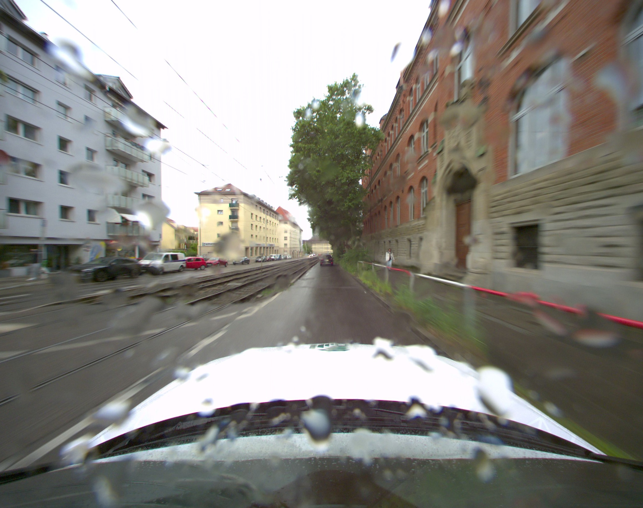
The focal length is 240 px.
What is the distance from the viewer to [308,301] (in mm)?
7963

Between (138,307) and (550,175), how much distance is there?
11.8 m

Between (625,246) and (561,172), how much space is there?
2127mm

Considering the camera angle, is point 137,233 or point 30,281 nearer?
point 30,281

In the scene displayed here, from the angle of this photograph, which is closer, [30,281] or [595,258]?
[595,258]

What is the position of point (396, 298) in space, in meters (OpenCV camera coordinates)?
(1.81, 1.16, 6.21)

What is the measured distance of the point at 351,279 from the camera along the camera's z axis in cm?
1444

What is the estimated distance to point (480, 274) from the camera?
8.20m

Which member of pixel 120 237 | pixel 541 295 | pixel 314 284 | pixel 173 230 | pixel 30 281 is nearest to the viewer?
pixel 541 295

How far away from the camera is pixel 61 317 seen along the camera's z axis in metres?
6.19

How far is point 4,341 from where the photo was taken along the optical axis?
174 inches

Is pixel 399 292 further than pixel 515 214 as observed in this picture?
No

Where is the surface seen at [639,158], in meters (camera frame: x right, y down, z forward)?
(5.58, -1.66, 4.28)

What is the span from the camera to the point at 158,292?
433 inches

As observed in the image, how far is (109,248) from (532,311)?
32797 mm

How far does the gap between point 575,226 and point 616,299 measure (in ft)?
5.44

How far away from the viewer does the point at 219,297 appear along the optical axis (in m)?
9.86

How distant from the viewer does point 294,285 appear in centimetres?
1189

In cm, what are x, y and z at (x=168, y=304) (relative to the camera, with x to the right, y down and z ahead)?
(-574, 186, 878)

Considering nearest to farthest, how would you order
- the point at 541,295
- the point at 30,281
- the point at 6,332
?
the point at 6,332
the point at 541,295
the point at 30,281

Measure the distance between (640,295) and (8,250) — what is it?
31.0 meters

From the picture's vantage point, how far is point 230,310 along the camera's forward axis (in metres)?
6.60

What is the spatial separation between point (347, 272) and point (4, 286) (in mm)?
19223
